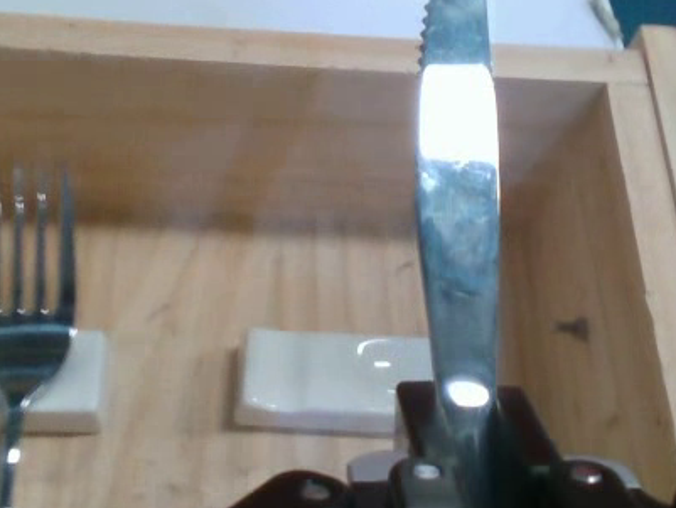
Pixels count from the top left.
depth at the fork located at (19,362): 33.2 cm
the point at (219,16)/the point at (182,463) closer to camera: the point at (182,463)
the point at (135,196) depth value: 38.9 cm
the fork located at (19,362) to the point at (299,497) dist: 22.1 cm
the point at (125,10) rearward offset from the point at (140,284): 11.0 cm
